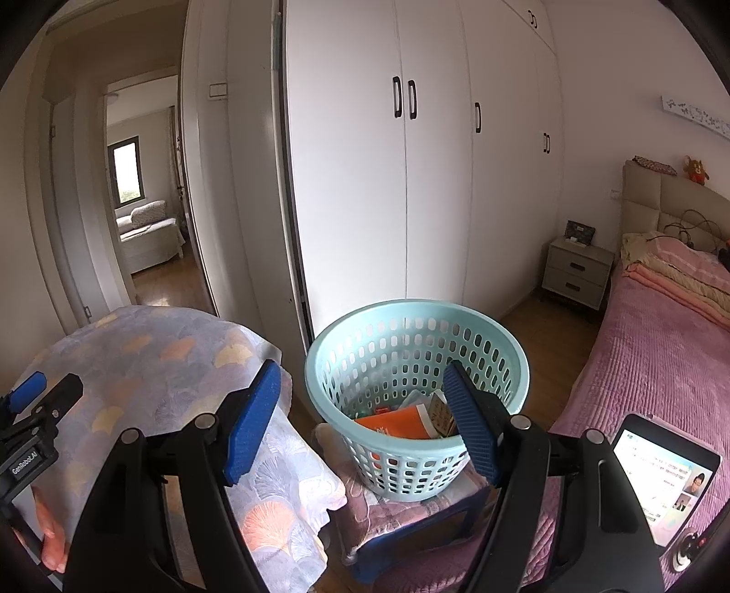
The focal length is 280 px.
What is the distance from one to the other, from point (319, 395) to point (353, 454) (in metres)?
0.118

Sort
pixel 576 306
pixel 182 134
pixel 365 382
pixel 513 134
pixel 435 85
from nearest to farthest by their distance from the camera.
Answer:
pixel 365 382 → pixel 435 85 → pixel 182 134 → pixel 513 134 → pixel 576 306

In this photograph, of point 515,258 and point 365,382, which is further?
point 515,258

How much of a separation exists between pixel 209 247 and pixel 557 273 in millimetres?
2013

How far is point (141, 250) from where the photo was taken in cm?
272.9

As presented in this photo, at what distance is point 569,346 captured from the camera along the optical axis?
1262mm

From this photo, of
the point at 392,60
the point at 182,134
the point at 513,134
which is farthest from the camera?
the point at 513,134

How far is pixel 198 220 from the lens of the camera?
92.5cm

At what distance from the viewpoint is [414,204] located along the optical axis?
796 mm

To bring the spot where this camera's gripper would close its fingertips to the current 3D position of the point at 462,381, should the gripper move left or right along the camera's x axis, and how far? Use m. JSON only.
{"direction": "right", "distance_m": 0.035}

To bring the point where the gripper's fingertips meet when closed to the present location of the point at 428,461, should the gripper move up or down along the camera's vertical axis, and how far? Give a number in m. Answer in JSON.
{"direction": "down", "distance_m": 0.132}

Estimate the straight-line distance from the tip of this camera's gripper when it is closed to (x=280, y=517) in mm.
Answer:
157

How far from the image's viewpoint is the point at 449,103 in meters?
0.726

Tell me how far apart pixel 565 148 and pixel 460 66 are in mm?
1364

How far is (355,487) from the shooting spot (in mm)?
383

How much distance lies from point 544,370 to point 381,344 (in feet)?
3.798

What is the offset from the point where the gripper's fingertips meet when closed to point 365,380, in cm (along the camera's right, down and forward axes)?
(0.0, 10.0, 31.4)

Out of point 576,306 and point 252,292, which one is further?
point 576,306

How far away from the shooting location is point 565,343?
4.239 ft

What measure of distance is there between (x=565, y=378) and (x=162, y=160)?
226.08 inches

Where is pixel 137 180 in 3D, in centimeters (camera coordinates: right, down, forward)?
(-391.3, -199.9, 333.0)

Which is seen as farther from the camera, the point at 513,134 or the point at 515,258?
the point at 515,258

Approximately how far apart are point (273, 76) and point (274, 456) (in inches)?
26.36

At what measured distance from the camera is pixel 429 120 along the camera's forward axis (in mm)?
709

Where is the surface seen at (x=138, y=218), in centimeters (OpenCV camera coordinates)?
(-353.1, -122.0, 319.6)

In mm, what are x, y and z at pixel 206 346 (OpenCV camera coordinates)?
(-204, 65, 317)

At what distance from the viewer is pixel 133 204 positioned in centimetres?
341.7
